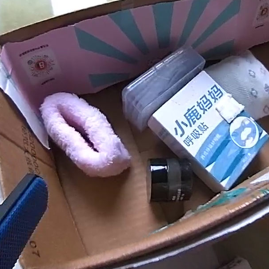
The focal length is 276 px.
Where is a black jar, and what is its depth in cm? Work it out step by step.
Position in the image: (170, 180)
Edge pixels: (169, 157), (172, 202)
Size in pixels = √((172 − 169)² + (202 − 157)²) = 45 px
Real size ≈ 3.4 cm
Distance = focal length × real size ÷ size in pixels = 276 × 3.4 ÷ 45 = 20.9 cm
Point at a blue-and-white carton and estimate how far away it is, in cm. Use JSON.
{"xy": [210, 135], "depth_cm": 21.7}
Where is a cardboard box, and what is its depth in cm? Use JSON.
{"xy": [119, 255], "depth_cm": 10.9}
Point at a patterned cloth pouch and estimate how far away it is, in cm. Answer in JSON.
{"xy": [252, 86], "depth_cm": 24.2}
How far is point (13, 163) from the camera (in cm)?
14.6
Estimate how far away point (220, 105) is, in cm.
23.0
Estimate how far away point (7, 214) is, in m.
0.08
